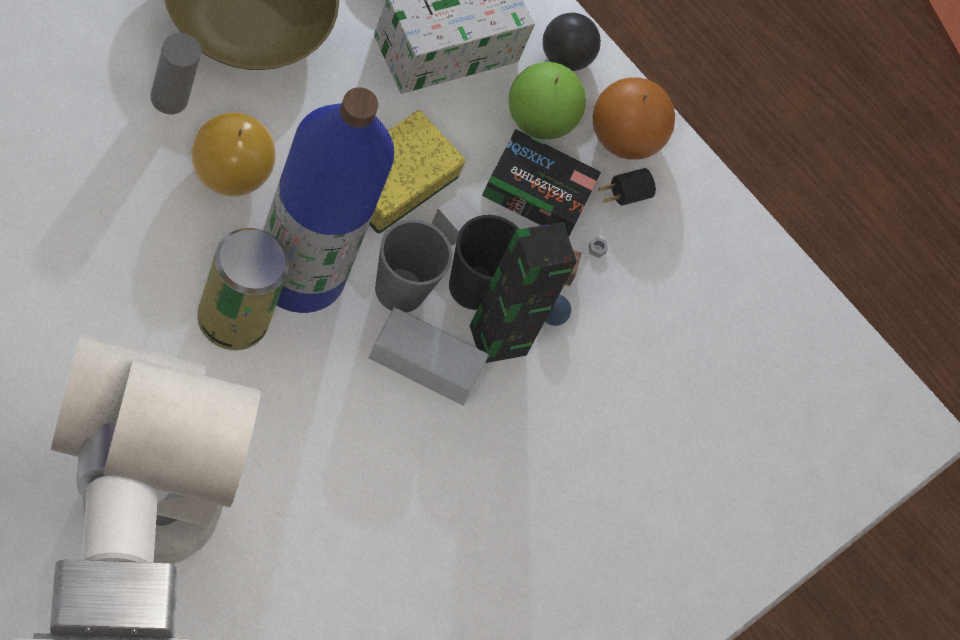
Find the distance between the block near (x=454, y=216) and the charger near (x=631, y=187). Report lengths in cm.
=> About 18 cm.
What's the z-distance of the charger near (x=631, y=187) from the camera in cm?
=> About 295 cm.
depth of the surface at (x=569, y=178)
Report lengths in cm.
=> About 293 cm.
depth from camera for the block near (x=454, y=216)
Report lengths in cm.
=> About 289 cm.
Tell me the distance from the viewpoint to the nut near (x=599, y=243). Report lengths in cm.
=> About 294 cm.
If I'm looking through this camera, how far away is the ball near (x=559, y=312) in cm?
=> About 287 cm.
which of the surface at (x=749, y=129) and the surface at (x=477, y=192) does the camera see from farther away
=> The surface at (x=749, y=129).
